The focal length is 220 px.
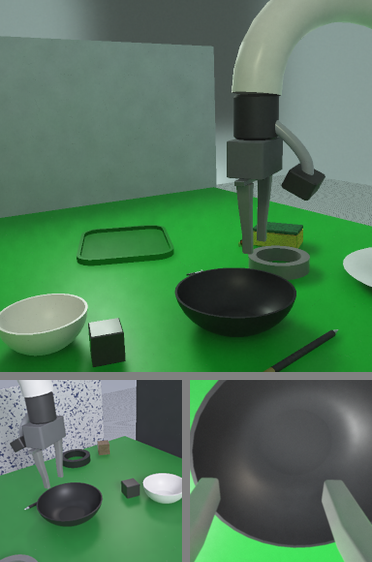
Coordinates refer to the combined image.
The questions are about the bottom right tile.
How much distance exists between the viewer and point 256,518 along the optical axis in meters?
0.195

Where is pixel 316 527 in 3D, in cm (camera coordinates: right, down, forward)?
(3.1, 5.0, 19.8)

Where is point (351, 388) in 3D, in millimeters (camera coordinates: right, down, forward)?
(49, -57, 150)

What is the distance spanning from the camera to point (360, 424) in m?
0.171

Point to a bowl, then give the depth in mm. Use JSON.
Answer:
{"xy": [303, 440], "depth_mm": 187}

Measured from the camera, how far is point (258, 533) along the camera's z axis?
7.42 inches

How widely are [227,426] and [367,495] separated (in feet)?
0.417

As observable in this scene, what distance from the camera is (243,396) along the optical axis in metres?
0.152

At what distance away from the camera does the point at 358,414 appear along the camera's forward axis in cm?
16.6

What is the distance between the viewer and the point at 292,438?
186 mm

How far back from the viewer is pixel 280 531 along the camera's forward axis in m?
0.196

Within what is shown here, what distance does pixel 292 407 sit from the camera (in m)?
0.172
